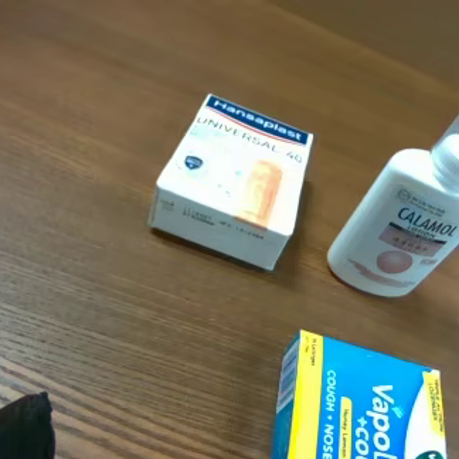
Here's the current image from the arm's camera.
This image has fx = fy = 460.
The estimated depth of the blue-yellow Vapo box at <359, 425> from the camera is 20.8 centimetres.
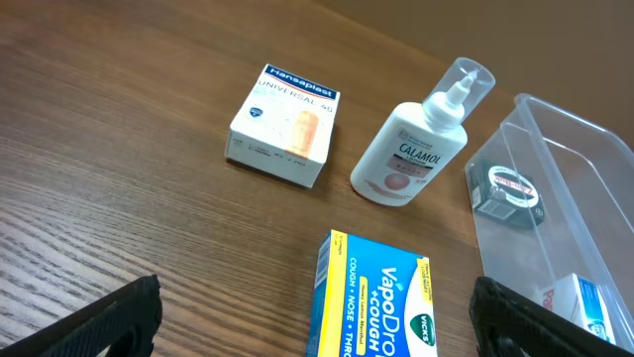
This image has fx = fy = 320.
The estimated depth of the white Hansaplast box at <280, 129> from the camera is 26.3 centimetres.
